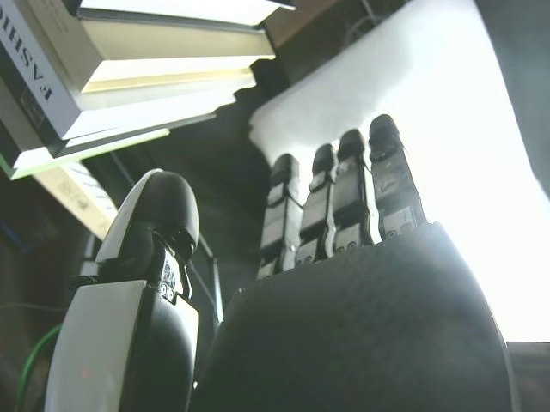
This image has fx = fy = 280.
Give me the range from the camera to pixel (393, 76). Use cm. Leave out the unit.
60.9
Is pixel (67, 107) in front of pixel (247, 160), as seen from the camera?
Yes.
What's the distance from my viewpoint to pixel (204, 178)? Use cm. Leave out the unit.
101.7
Next, the distance between pixel (204, 178) and pixel (247, 160). Use cm. Leave out the unit.
17.8
Pixel (241, 202) further away than pixel (24, 146)?
Yes.
